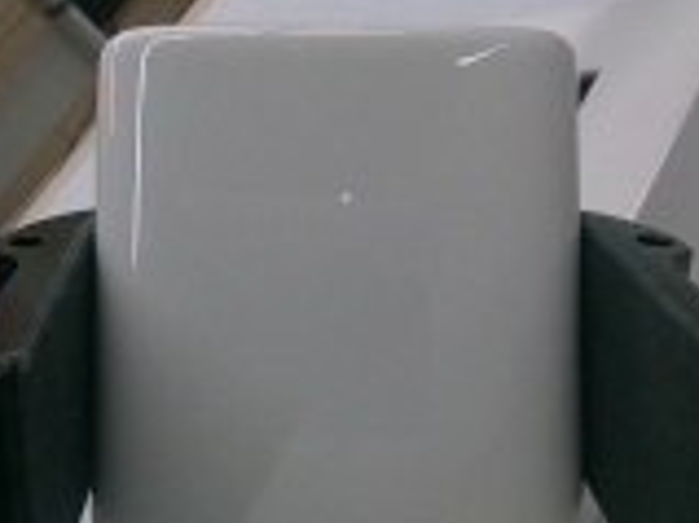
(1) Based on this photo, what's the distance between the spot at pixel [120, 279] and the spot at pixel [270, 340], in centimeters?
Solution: Around 1.6 centimeters.
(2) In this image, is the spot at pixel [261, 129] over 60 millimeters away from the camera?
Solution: Yes.
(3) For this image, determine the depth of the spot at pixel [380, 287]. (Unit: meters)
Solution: I'd say 0.096 meters.
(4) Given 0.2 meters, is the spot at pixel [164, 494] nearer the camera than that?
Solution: Yes.
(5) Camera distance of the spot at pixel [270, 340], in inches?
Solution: Close to 3.7 inches.
